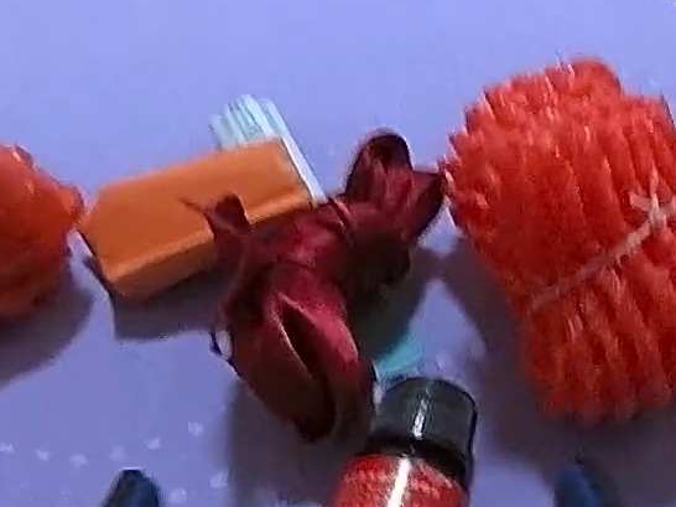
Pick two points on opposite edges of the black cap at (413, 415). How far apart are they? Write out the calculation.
Actual size: about 1.8 cm
Opposite edges: (379, 403), (473, 437)
Size in pixels = sqrt((473 - 379)^2 + (437 - 403)^2) = 100 px
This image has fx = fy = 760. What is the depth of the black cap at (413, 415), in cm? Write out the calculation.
Distance = focal length * actual size / size in pixels = 760 * 1.8 / 100 = 13.7 cm
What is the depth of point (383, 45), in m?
0.25
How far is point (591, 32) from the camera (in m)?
0.25
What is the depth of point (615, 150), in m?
0.13
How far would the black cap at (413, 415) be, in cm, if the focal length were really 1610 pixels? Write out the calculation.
Distance = focal length * actual size / size in pixels = 1610 * 1.8 / 100 = 29.0 cm
